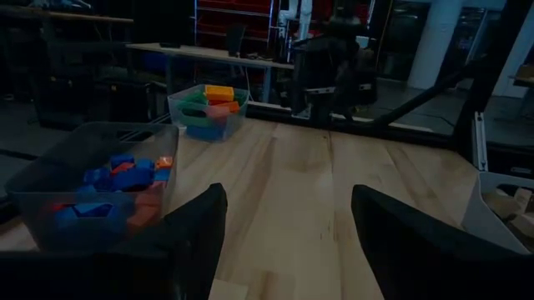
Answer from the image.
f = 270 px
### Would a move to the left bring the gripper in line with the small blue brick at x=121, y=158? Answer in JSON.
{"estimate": true}

